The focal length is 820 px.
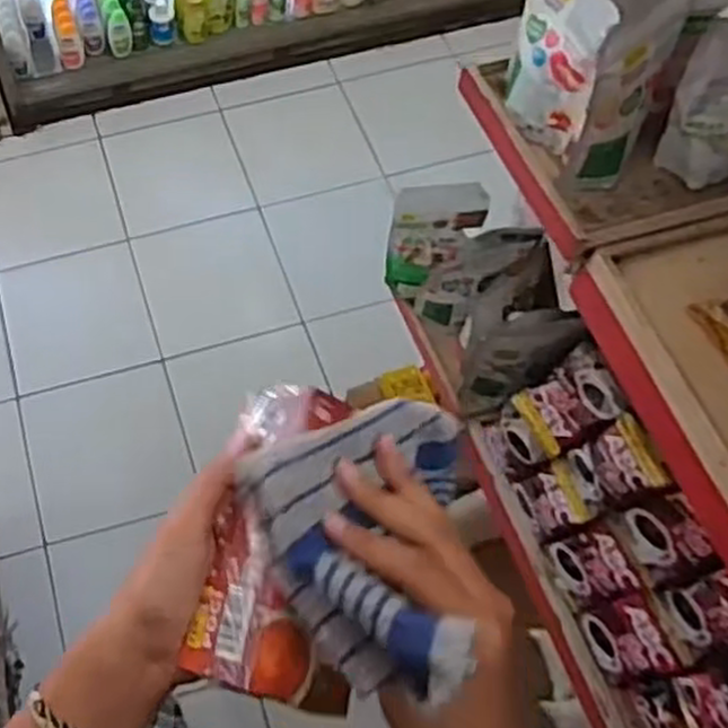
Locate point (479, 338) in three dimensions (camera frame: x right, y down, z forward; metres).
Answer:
(0.121, -0.036, 1.033)

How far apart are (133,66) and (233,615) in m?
1.741

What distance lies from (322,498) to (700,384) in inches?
17.21

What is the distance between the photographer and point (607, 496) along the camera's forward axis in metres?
0.955

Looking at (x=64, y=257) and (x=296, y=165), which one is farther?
(x=296, y=165)

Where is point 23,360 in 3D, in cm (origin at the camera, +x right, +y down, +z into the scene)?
(-70.8, -0.7, 158.4)

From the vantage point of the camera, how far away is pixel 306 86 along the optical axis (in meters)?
2.019

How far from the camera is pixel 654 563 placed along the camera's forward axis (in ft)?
3.135

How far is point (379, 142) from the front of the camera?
77.47 inches

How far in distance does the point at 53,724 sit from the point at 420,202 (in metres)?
0.834

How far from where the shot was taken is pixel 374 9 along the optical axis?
1.995m

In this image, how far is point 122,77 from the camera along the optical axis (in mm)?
1849

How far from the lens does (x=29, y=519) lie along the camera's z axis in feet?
4.772

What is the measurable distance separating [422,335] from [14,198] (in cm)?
111.1

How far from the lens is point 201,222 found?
1783 millimetres

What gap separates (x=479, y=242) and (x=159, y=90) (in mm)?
1164

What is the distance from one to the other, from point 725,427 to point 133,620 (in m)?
0.503

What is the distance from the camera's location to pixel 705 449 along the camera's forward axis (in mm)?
715

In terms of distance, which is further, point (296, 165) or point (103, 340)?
point (296, 165)

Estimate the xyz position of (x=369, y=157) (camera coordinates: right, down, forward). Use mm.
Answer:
(-6, -491, 1944)
